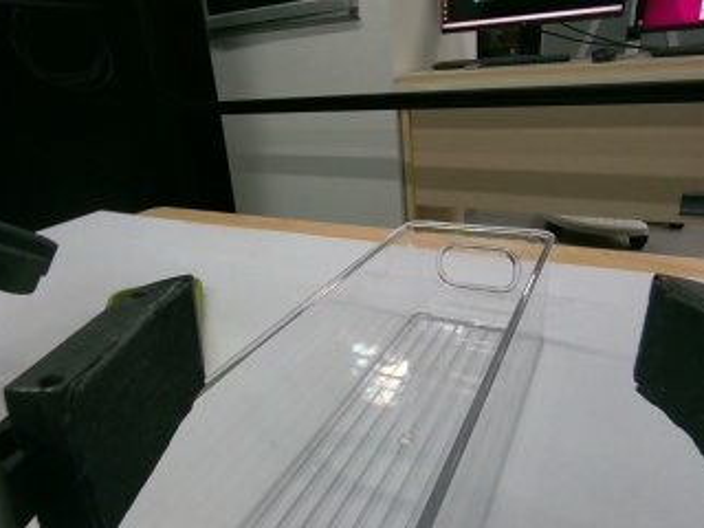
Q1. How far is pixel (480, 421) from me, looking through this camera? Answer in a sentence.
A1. From the lens, pixel (480, 421) is about 15.5 cm away.

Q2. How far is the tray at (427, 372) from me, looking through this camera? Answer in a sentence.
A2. From the lens, the tray at (427, 372) is about 28.7 cm away.

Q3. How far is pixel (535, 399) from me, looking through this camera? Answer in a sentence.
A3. From the lens, pixel (535, 399) is about 25.6 cm away.

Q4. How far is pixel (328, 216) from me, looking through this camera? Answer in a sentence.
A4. From the lens, pixel (328, 216) is about 180.1 cm away.

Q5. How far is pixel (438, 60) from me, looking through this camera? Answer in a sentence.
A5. From the lens, pixel (438, 60) is about 176.6 cm away.

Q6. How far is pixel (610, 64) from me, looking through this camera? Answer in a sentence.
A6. From the lens, pixel (610, 64) is about 118.5 cm away.

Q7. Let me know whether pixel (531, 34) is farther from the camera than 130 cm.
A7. Yep.

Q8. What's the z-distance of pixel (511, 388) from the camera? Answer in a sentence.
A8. The z-distance from the camera to pixel (511, 388) is 20.8 cm.

